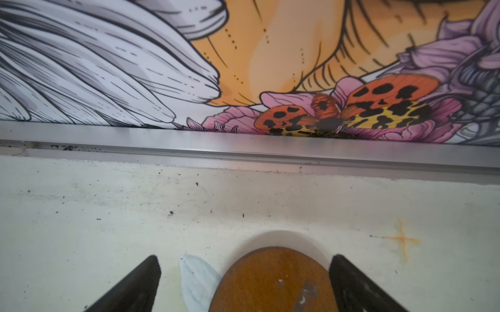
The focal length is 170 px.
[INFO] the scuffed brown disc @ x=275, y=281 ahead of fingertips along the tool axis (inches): 0.8
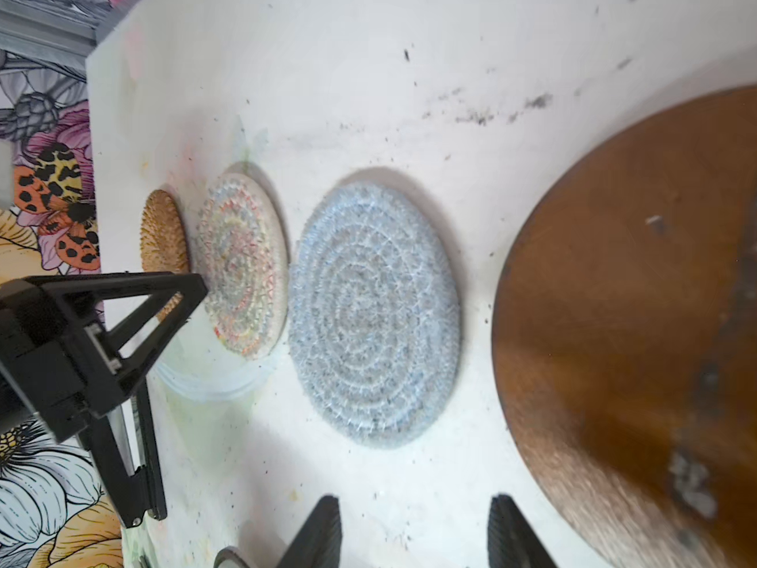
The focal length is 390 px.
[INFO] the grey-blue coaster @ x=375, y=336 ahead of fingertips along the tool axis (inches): 3.0
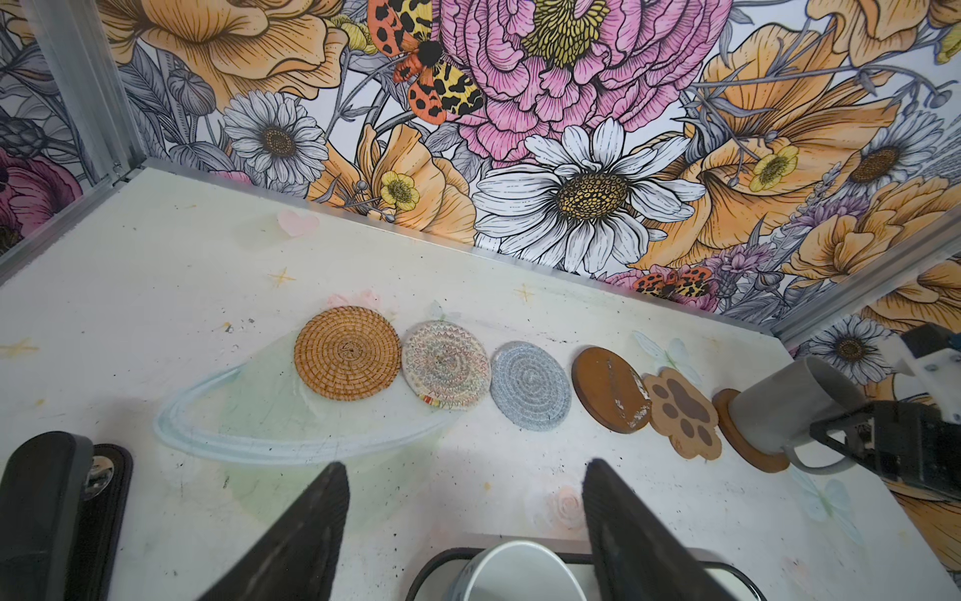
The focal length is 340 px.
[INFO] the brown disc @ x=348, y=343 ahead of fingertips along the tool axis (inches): 9.5
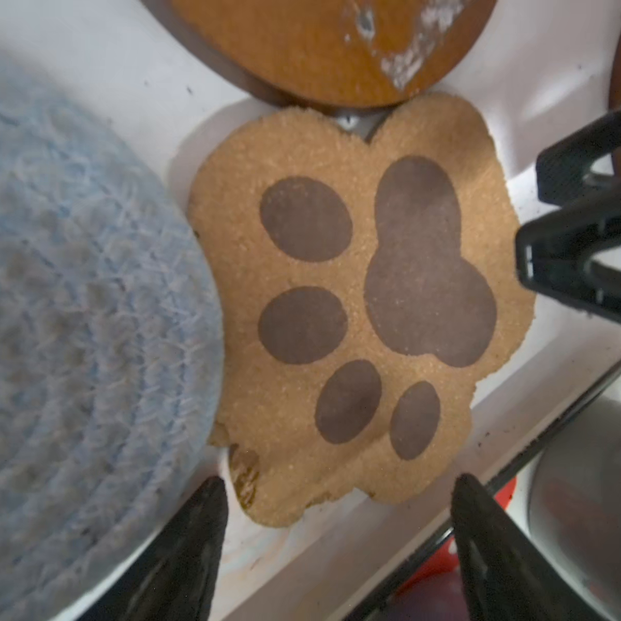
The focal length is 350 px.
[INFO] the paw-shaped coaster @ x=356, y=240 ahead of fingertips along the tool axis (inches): 1.3
